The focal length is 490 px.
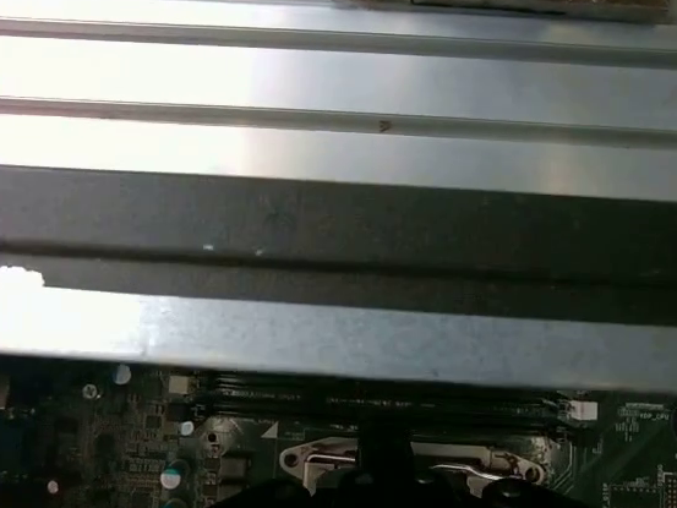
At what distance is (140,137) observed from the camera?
0.738ft

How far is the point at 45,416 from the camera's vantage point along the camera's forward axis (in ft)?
0.640

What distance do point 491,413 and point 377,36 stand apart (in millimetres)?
178

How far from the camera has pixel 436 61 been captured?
231mm

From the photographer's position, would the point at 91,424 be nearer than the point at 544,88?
Yes

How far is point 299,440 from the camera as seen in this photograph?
0.623 feet

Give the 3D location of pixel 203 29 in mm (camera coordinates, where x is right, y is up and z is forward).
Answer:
(-65, 108, 236)

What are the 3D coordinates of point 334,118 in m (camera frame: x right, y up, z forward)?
(-0.002, 0.064, 0.230)

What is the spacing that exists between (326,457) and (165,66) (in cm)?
19.0

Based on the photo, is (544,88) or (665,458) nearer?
(665,458)

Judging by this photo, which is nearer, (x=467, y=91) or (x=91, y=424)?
(x=91, y=424)

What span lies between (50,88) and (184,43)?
0.215ft

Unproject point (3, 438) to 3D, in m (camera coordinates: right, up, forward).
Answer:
(-0.128, -0.071, 0.186)

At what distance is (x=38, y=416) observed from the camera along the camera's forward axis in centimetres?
19.5

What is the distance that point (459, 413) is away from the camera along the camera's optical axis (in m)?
0.187

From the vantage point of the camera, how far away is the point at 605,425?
186 millimetres

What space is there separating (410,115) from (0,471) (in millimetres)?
223

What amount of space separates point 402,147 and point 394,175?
0.58 inches

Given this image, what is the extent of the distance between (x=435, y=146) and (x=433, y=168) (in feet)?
0.039

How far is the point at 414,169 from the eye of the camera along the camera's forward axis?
0.715 feet

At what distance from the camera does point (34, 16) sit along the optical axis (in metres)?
0.238
